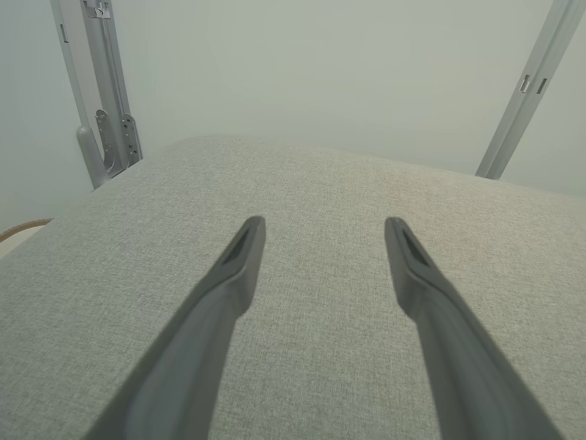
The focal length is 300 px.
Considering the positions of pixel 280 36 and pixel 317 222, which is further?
pixel 280 36

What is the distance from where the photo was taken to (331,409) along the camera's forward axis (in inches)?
6.87

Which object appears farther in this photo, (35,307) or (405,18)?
(405,18)

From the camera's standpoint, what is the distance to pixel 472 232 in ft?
0.995

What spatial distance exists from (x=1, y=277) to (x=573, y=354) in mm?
437

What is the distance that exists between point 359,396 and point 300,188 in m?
0.227

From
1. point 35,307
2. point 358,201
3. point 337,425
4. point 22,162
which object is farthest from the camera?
point 22,162

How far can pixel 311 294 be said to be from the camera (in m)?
0.232

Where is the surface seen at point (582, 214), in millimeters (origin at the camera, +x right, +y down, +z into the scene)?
(393, -6, 365)

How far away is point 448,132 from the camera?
27.60 inches

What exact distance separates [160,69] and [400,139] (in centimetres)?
62.9

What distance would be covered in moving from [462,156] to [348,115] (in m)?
0.313

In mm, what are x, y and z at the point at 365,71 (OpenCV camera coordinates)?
(168, -344, 664)

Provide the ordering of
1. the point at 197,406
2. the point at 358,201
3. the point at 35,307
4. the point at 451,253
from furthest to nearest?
the point at 358,201
the point at 451,253
the point at 35,307
the point at 197,406

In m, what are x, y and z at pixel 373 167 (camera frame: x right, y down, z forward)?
(0.120, -0.078, 0.430)

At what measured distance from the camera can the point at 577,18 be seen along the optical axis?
52.3 centimetres

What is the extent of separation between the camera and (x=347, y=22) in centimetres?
61.6

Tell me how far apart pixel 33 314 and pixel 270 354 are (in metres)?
0.164

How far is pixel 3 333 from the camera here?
19.8 centimetres

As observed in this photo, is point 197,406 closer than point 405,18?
Yes

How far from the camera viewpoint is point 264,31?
2.163ft

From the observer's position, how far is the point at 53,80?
2.009 ft

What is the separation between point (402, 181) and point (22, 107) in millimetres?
682
